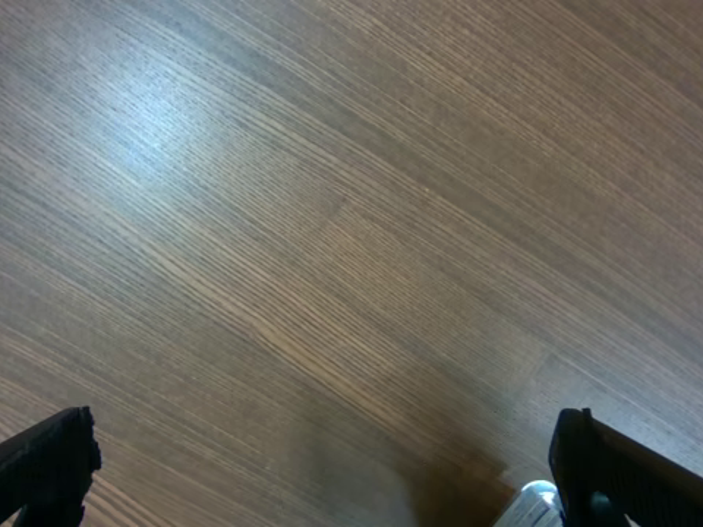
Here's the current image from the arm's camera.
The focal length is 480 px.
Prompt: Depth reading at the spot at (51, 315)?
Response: About 0.267 metres.

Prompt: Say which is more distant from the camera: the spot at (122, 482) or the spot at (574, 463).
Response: The spot at (122, 482).

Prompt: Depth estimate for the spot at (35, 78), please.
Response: About 0.263 metres.

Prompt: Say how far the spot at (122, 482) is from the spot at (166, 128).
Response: About 0.213 metres.

